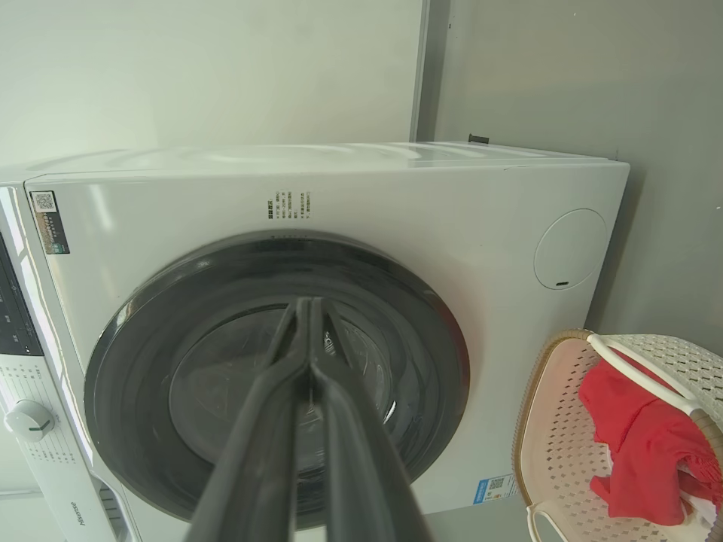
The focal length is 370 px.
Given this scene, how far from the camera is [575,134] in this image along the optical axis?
62.0cm

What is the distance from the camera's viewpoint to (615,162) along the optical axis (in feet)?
1.661

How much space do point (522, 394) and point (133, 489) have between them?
582 mm

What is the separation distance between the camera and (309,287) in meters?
0.424

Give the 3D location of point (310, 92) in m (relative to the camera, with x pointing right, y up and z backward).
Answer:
(-0.128, 0.439, -0.940)

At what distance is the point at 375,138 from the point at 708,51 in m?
0.696

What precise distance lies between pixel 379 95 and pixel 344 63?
0.114 metres

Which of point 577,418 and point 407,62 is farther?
point 407,62

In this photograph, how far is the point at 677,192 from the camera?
471 millimetres

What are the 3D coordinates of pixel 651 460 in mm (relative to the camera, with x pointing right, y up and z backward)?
(294, -192, -377)

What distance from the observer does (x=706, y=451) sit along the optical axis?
1.055ft

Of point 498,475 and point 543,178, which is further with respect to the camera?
point 498,475

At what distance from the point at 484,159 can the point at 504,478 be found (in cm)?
54.3

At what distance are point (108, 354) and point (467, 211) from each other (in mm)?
447

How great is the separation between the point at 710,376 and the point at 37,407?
0.789 metres

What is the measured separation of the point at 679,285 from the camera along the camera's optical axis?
0.466 meters

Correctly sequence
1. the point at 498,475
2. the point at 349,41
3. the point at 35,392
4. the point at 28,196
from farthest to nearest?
the point at 349,41 > the point at 498,475 > the point at 35,392 > the point at 28,196

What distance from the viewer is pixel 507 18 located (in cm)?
78.1

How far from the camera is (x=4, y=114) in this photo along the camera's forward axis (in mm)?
785

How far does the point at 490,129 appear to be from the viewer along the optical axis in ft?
2.773

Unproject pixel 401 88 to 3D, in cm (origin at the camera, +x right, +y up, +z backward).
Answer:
(9.9, 46.3, -99.0)

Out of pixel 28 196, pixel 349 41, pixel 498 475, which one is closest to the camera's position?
pixel 28 196

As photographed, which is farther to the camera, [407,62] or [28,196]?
[407,62]
